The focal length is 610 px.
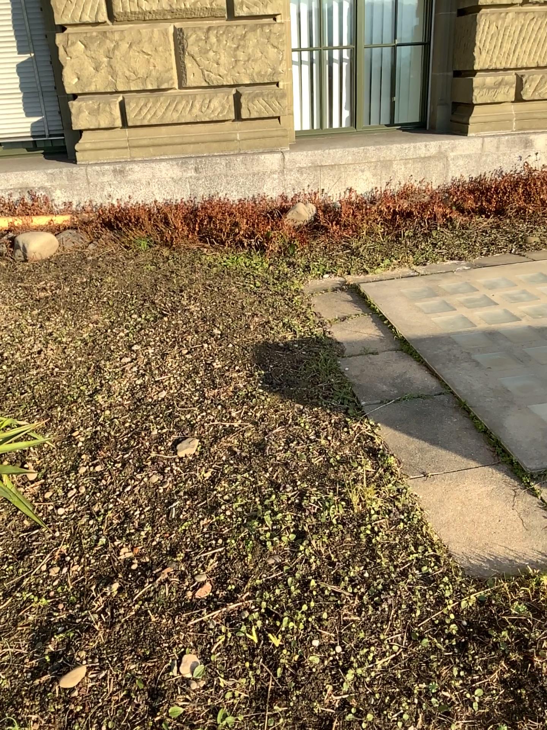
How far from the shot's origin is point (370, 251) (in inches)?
184

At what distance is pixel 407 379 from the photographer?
2797mm

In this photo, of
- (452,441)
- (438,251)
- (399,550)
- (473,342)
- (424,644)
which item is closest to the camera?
(424,644)

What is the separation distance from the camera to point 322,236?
15.9 ft

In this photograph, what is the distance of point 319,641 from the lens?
1532 mm

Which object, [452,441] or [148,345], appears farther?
[148,345]

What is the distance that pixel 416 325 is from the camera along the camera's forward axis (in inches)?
131

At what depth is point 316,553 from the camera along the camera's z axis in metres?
1.80

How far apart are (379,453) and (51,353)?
1831 mm

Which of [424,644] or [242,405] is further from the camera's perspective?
[242,405]

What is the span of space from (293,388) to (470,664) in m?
1.48

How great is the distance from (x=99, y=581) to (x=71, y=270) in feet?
10.2

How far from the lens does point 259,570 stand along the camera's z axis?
174 centimetres

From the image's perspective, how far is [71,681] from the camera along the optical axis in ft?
4.75

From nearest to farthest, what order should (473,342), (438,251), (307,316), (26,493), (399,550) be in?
(399,550) < (26,493) < (473,342) < (307,316) < (438,251)

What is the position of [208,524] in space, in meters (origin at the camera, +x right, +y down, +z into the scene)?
(-0.20, 0.53, 1.92)

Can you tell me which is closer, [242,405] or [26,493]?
[26,493]

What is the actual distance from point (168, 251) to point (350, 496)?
3.24 meters

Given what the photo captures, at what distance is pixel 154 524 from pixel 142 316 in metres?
1.87

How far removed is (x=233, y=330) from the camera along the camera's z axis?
3.38 m

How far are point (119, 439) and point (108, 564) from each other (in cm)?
70

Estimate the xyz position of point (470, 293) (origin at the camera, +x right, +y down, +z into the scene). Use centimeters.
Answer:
(121, -39, 372)

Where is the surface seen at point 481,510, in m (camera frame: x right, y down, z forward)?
(0.68, 0.50, 1.98)
